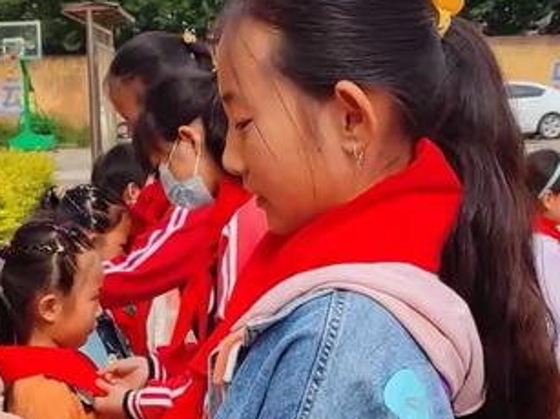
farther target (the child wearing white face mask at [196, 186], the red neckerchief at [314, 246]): The child wearing white face mask
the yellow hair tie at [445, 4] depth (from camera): 136.6 cm
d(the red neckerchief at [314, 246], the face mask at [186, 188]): 91.9 cm
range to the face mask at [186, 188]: 213.0 cm
